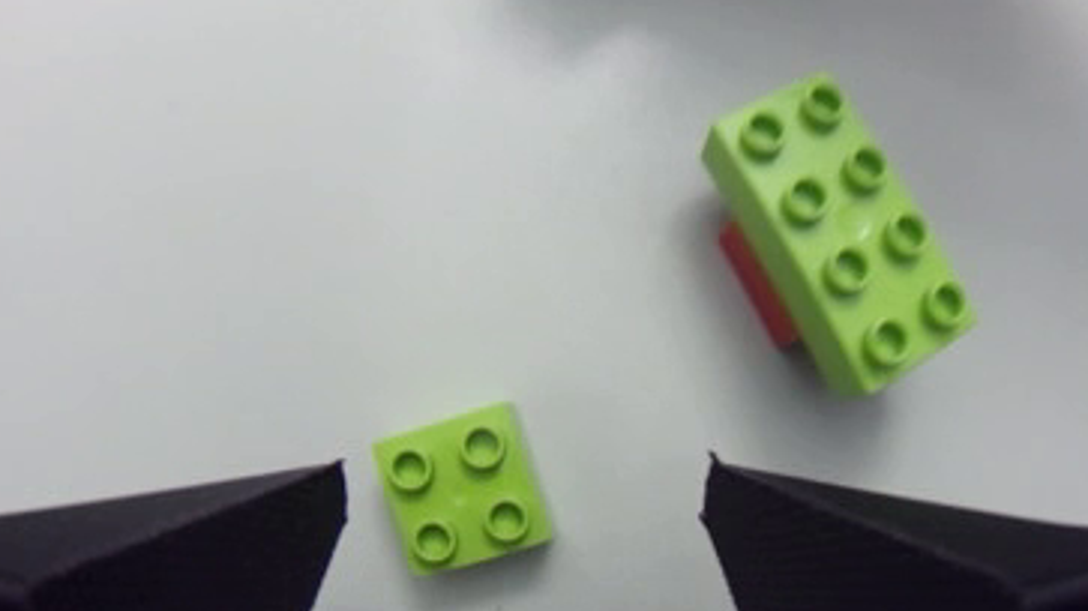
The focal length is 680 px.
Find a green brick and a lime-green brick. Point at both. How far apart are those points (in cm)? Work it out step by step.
Green brick: pixel (454, 468), depth ≈ 13.8 cm
Lime-green brick: pixel (840, 235), depth ≈ 12.2 cm
Offset across the image ≈ 9.0 cm
Depth offset = 13.8 - 12.2 = 1.6 cm
Total distance = sqrt(offset across the image^2 + depth offset^2) = sqrt(9.0^2 + 1.6^2) = 9.1 cm
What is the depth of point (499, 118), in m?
0.174
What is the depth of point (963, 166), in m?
0.163
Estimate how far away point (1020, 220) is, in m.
0.158
